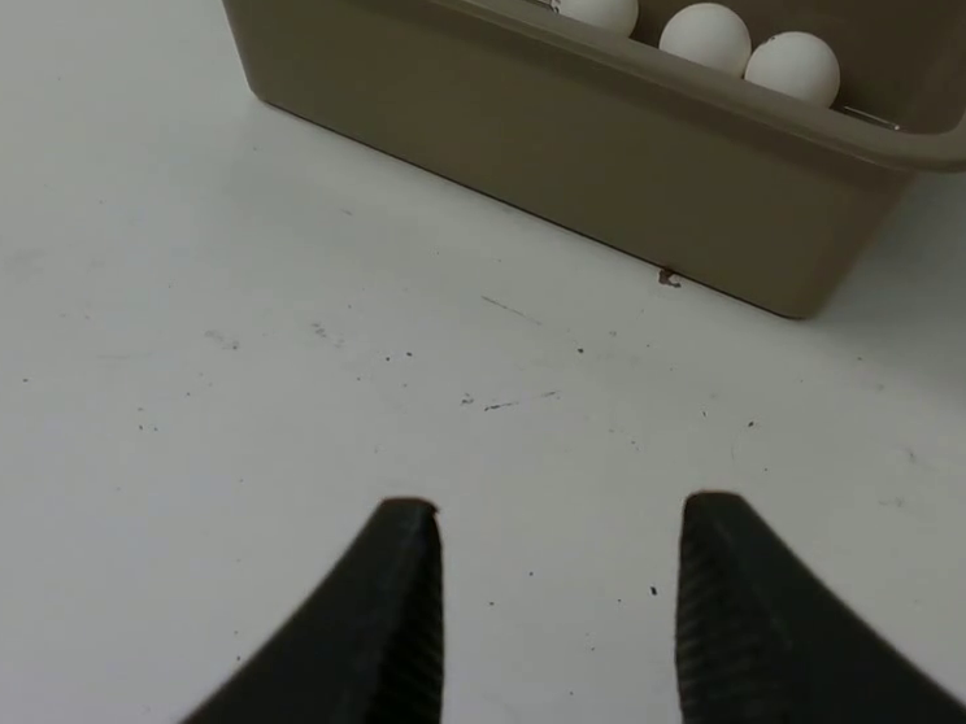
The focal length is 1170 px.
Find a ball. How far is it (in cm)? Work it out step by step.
Location: (792, 64)
Edge pixels: (757, 49), (839, 79)
Span in pixels = sqrt((839 - 757)^2 + (79 - 49)^2) = 87 px
True span: about 3.6 cm
Distance = focal length * true span / span in pixels = 1170 * 3.6 / 87 = 48.4 cm
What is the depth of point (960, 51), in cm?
50.3
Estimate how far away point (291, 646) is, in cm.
8.6
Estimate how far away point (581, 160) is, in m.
0.403
